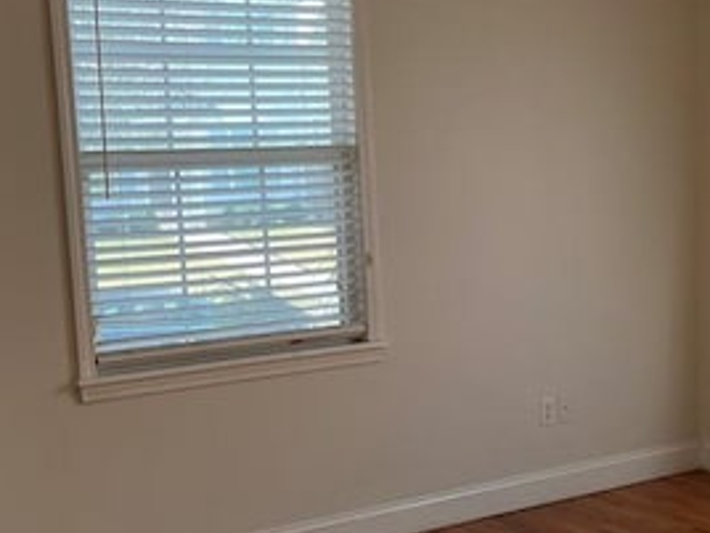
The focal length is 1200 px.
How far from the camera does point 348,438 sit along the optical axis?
4.42 metres

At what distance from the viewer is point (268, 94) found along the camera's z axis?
4.15m

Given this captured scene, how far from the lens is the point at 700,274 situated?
519cm

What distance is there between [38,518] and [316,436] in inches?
39.2

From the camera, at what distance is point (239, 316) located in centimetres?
418

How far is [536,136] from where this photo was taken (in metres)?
4.72

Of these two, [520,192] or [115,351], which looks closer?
[115,351]

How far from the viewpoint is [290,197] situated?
4227 millimetres

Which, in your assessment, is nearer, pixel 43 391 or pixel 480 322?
pixel 43 391

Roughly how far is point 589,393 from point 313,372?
130cm

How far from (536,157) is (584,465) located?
1308 mm

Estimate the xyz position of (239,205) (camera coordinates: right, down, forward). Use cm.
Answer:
(-38, -20, 413)

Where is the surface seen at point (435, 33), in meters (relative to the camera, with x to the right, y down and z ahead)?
(0.30, -0.85, 4.46)

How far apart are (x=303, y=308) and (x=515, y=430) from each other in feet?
3.56

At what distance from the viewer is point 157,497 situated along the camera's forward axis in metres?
4.08

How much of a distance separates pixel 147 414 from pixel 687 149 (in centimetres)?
259

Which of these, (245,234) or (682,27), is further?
(682,27)

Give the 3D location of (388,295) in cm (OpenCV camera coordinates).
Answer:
(13, 11, 444)

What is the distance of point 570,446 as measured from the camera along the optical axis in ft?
16.2

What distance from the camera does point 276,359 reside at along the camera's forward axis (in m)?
4.24

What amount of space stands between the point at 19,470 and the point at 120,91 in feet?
4.05
